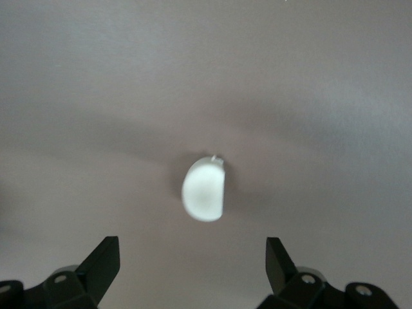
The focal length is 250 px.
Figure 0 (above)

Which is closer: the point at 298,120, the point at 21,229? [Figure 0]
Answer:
The point at 298,120.
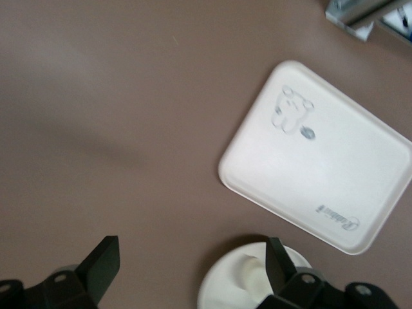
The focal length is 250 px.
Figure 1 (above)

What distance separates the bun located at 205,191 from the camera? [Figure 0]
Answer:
24.7 cm.
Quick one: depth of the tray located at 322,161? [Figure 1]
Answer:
39.8 cm.
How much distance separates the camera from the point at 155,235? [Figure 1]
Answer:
38.0 cm.
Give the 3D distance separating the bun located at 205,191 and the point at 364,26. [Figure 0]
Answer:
21.3 cm.
